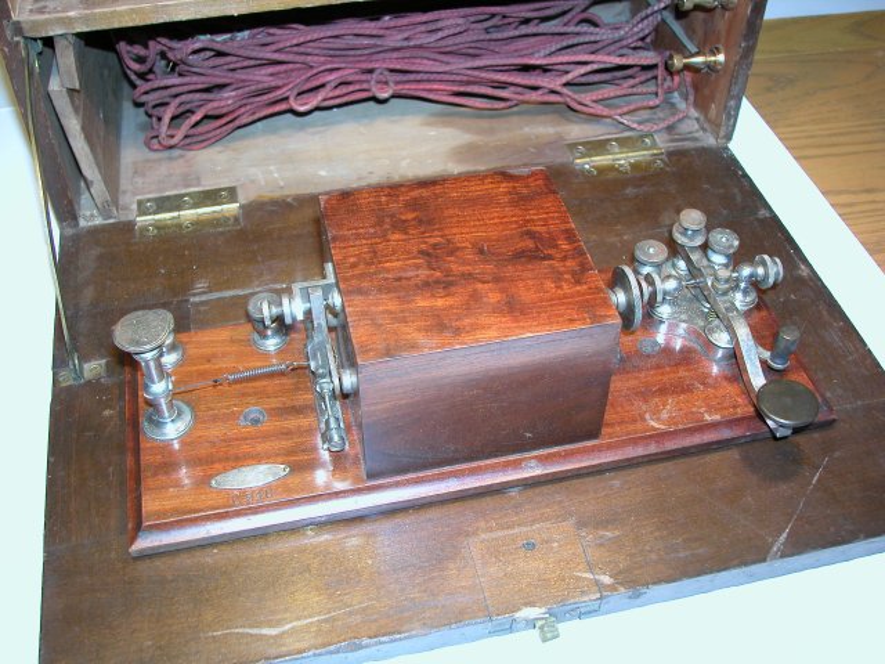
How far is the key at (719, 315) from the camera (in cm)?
48.9
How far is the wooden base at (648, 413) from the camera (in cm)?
51.5
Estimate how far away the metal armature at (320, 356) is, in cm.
46.5
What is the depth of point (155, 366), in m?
0.45
